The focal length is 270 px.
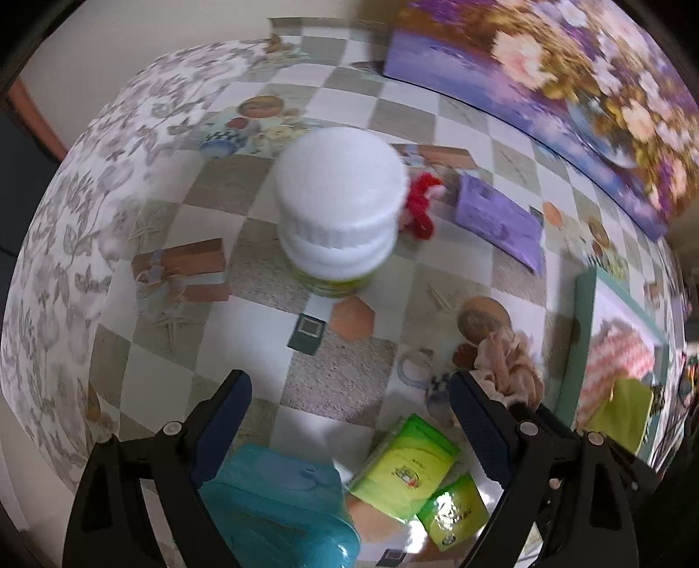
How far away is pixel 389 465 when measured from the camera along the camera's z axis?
0.443ft

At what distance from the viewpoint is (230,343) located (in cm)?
17.2

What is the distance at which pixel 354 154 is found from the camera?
9.1cm

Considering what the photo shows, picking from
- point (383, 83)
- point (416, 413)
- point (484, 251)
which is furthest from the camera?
point (383, 83)

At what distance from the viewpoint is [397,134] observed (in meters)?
0.221

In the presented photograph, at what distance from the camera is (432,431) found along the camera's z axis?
0.145 metres

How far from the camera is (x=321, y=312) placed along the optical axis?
0.594 feet

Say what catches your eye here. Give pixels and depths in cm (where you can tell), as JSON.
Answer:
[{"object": "white-capped bottle", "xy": [338, 209], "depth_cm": 8.6}, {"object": "box", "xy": [586, 331]}]

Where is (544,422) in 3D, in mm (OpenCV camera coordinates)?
(122, 76, 121)

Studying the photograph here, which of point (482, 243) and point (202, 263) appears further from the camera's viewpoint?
point (482, 243)

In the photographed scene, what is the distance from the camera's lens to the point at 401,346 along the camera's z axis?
181 millimetres

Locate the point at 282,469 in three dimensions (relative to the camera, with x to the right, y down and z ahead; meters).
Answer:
(-0.038, 0.097, 0.129)

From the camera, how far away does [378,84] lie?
24.0 centimetres

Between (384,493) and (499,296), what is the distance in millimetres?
169

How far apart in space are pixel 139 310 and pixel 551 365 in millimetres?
356

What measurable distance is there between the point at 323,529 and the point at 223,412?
6.2 cm

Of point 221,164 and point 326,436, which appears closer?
point 326,436

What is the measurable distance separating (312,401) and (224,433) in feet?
0.301
